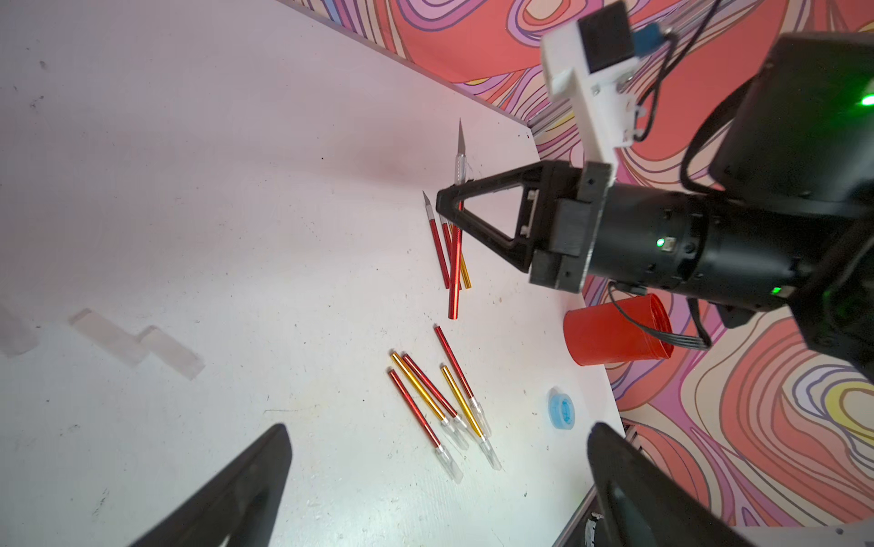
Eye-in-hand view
[request] Q: how far are the fingertips from the translucent protective cap located at (444,456), in cm?
[reply] 27.4 centimetres.
